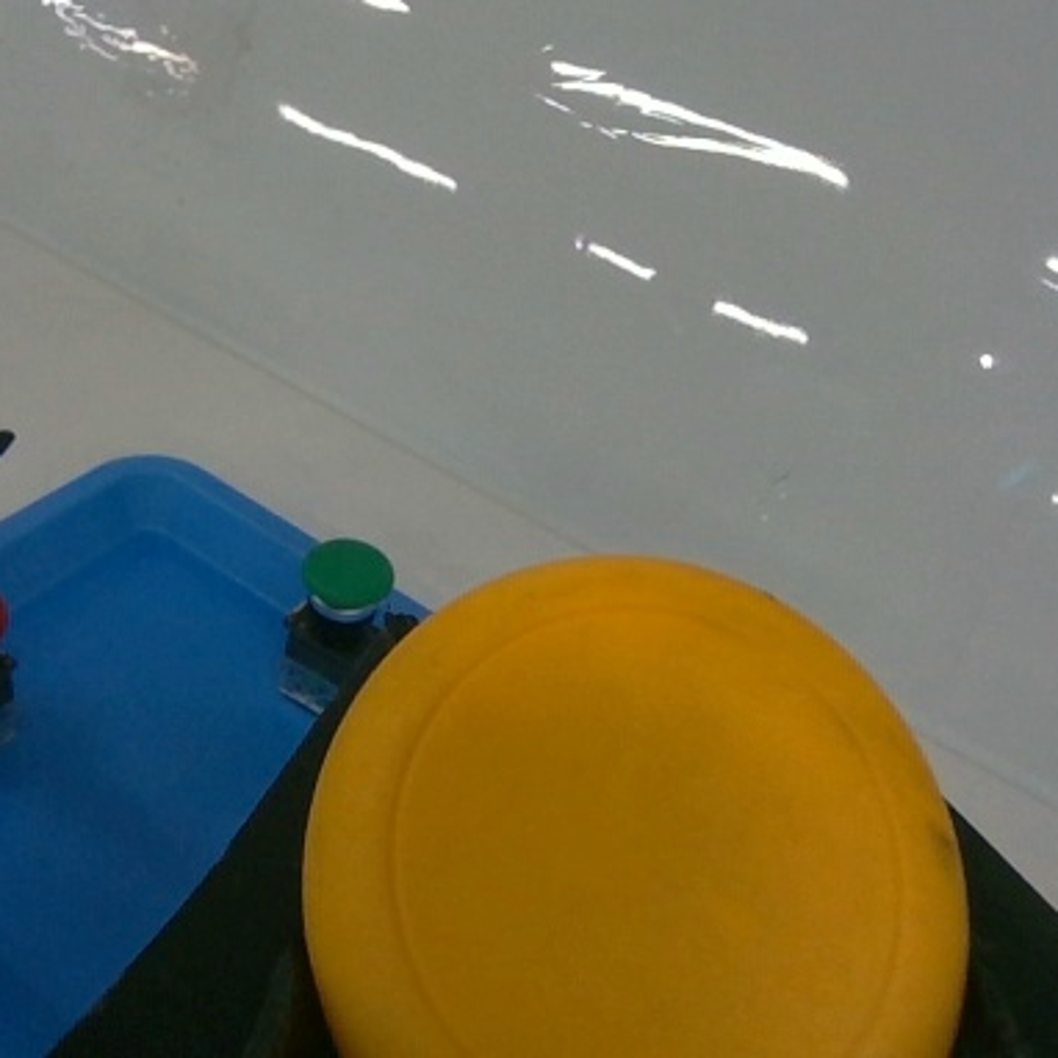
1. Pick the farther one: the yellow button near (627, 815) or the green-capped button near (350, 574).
The green-capped button
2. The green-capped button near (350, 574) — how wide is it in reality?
35 mm
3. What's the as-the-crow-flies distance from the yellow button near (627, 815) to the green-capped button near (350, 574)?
387 mm
